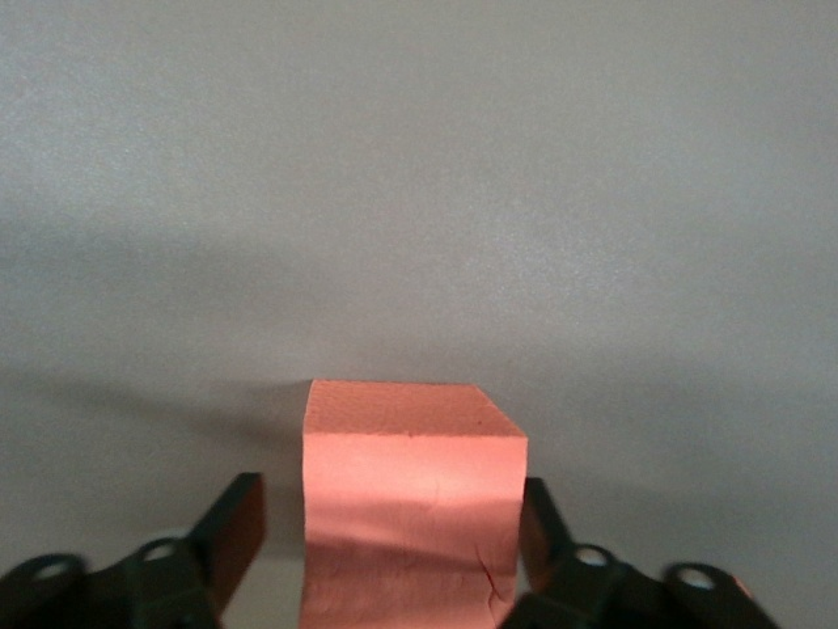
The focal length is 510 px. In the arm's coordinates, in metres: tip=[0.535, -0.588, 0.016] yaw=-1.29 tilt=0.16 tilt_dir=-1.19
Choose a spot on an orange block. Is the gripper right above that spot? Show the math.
Orange block: pixel (414, 468)
Where the gripper would land: (391, 512)
Error right in the picture ≈ 0.002 m
Error up in the picture ≈ 0.029 m
Picture right, in the arm's axes = (cos(yaw), sin(yaw)) = (cos(-1.29), sin(-1.29)) = (0.277, -0.961)
Picture up, in the arm's axes = (-sin(yaw), cos(yaw)) = (0.961, 0.277)
Move = error right × picture right + error up × picture up = 0.002 × (0.277, -0.961) + 0.029 × (0.961, 0.277) = (0.028, 0.006) m
New position = tip + move = (0.535, -0.588) + (0.028, 0.006) = (0.563, -0.582) m
Distance to move = √(0.028² + 0.006²) = 0.029 m
Lined up (within 0.02 m)? 0.029 ≥ 0.02, so no
